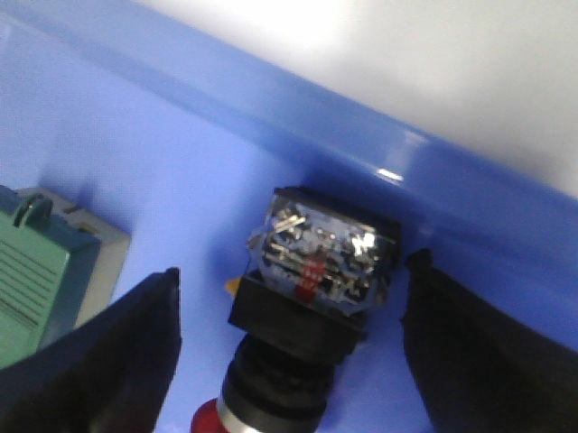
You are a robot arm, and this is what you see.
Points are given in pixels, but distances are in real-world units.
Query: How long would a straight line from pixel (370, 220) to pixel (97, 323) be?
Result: 6.7 cm
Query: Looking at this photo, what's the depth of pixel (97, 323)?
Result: 8.5 cm
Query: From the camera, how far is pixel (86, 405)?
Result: 7.2 cm
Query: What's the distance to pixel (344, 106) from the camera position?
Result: 10.5 cm
